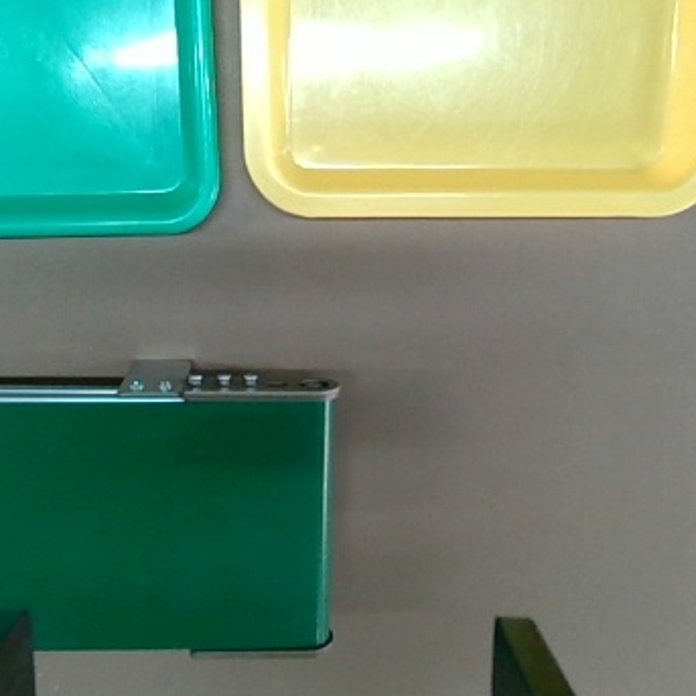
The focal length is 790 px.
gripper line to the yellow tray near (485,37), vertical (wrist cam): up 200 mm
the yellow tray near (485,37) left/right from fingers: right 105 mm
forward reach from the gripper tips to the yellow tray near (485,37): 294 mm
